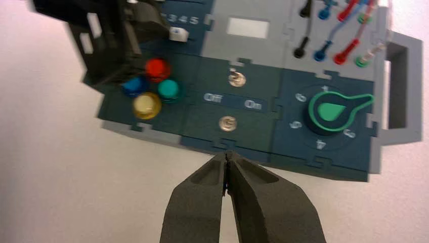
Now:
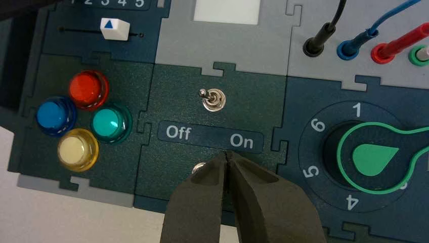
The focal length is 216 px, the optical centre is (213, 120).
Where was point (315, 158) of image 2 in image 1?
[299, 117]
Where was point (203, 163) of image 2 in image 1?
[228, 117]
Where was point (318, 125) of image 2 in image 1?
[301, 98]
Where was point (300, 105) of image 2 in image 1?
[290, 85]
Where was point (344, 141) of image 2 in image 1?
[314, 102]
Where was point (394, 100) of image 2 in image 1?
[346, 85]
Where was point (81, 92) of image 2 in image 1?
[154, 69]
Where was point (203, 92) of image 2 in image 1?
[230, 75]
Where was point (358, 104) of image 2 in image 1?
[325, 86]
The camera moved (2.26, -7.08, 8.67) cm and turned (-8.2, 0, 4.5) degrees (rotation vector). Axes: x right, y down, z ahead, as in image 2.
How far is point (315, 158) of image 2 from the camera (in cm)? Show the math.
Same point in image 1: (299, 117)
Lens distortion: small
With the camera's turn undone = (299, 117) rotated by (8.2, 0, -4.5) degrees = (299, 79)
Shift in y = 79 - 158 = -79 px
Pixels from centre = 79 - 120 = -41 px
Depth = (focal length · move down - pixels from centre · move ahead) / shift = (216 · (-7.08) - (-41) · 8.67) / (-79) = (-1529.28 - (-355.47)) / (-79) = -1173.81 / (-79) = 14.9 cm
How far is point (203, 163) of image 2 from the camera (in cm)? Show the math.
Same point in image 1: (228, 117)
Lens distortion: small
With the camera's turn undone = (228, 117) rotated by (8.2, 0, -4.5) degrees = (227, 85)
Shift in y = 85 - 163 = -78 px
Pixels from centre = 85 - 120 = -35 px
Depth = (focal length · move down - pixels from centre · move ahead) / shift = (216 · (-7.08) - (-35) · 8.67) / (-78) = (-1529.28 - (-303.45)) / (-78) = -1225.83 / (-78) = 15.7 cm
